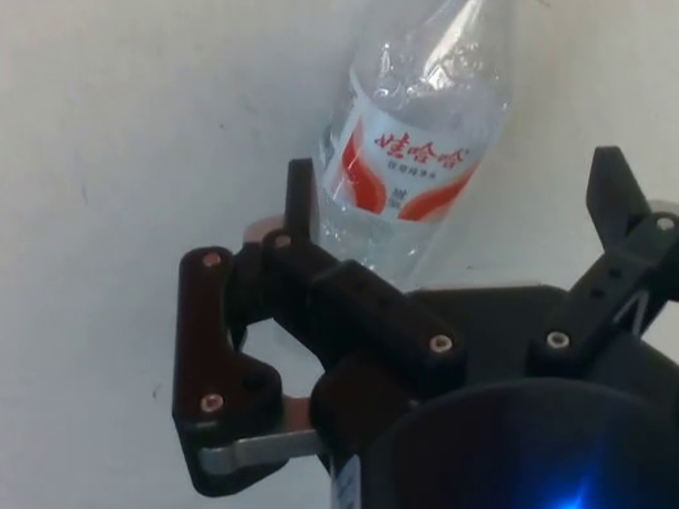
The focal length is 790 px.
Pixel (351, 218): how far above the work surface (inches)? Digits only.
2.3
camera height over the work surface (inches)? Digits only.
11.8
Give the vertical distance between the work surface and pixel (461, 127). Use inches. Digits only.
2.3
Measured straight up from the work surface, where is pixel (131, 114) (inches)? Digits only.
0.0
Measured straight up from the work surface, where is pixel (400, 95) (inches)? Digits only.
2.1
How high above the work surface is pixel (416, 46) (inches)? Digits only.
1.8
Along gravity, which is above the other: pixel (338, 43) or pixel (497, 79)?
pixel (497, 79)
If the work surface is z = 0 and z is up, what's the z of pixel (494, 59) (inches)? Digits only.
1.9
